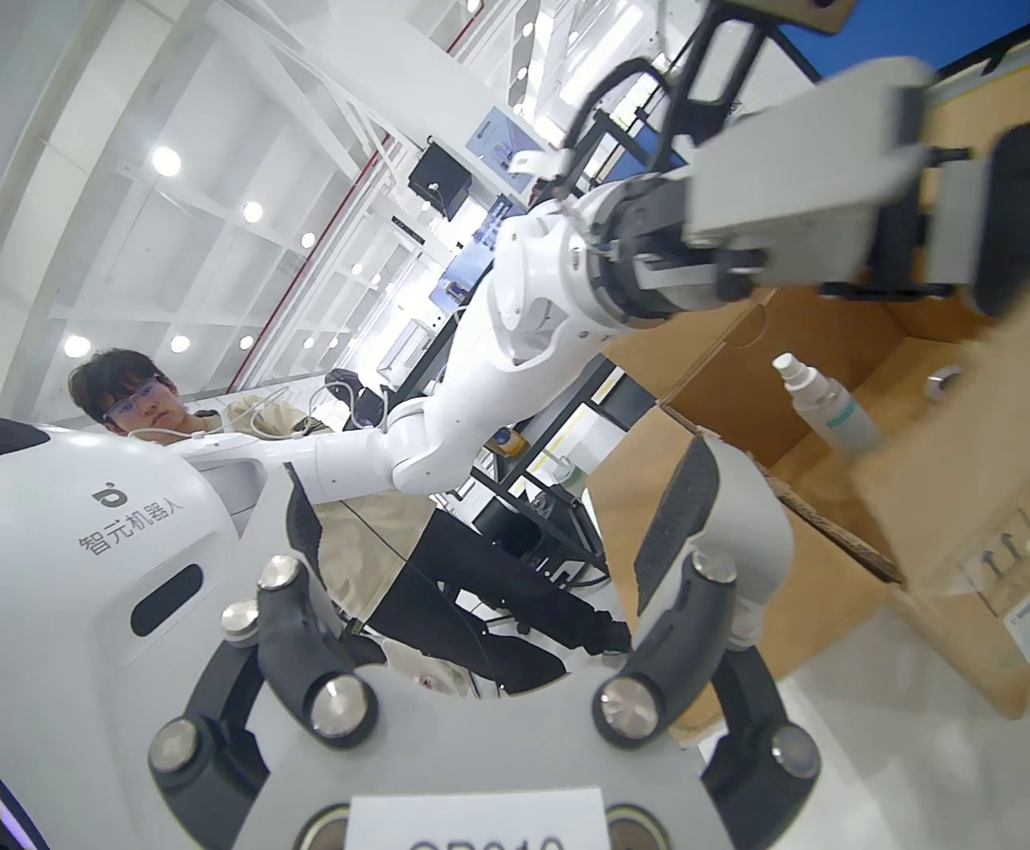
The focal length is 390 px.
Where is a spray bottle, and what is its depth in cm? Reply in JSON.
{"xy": [824, 406], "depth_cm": 31.8}
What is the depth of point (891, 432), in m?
0.337
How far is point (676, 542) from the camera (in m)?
0.081
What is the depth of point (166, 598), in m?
0.271
